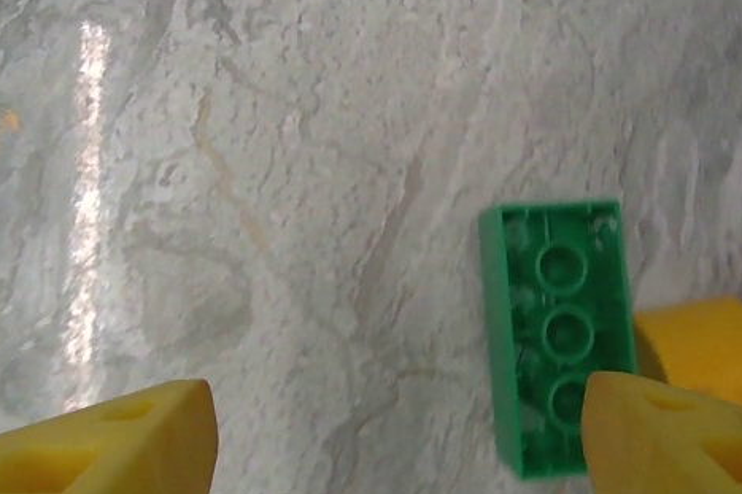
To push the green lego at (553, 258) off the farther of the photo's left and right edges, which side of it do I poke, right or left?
right

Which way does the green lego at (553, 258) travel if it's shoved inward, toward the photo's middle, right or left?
left

